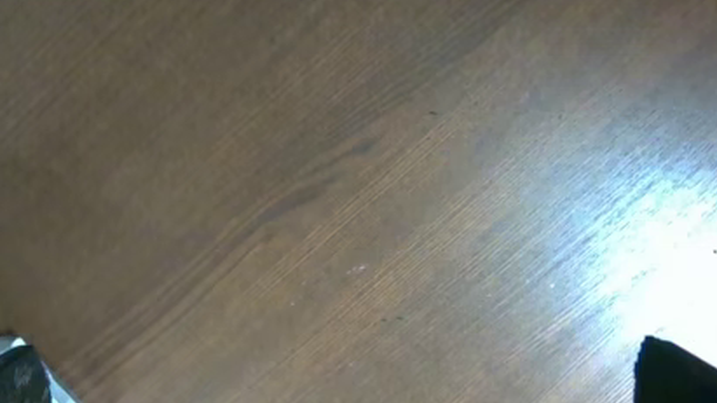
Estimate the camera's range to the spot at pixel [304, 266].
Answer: Approx. 0.40 m.
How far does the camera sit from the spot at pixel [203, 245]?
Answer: Approx. 0.40 m.
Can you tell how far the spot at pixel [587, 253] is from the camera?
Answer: Approx. 0.42 m.
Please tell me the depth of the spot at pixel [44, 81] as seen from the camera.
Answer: Approx. 0.37 m.
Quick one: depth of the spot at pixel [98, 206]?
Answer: Approx. 0.39 m.
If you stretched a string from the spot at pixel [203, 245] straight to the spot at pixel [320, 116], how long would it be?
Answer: Approx. 0.12 m.
